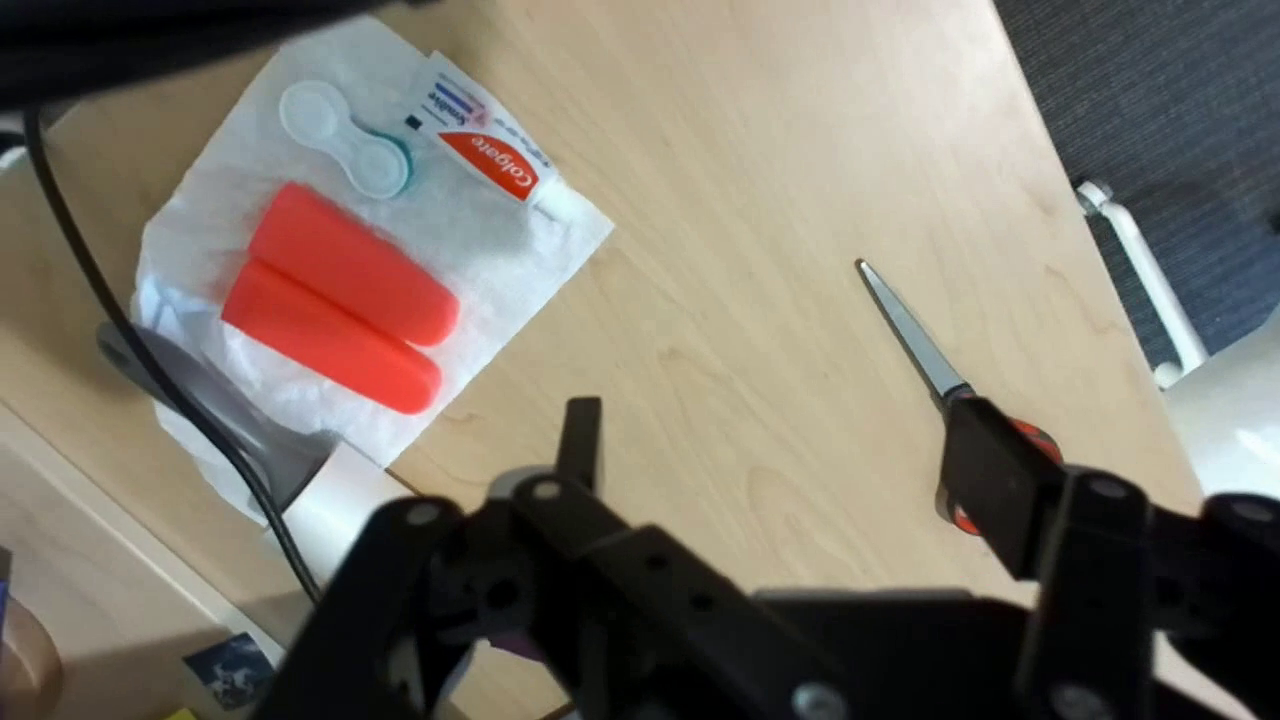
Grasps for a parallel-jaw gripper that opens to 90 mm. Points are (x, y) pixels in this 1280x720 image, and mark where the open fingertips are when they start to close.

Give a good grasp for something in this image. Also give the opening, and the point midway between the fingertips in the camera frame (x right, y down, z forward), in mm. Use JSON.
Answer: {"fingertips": [[231, 489], [293, 441]], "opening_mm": 48, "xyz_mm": [-207, 56, 398]}

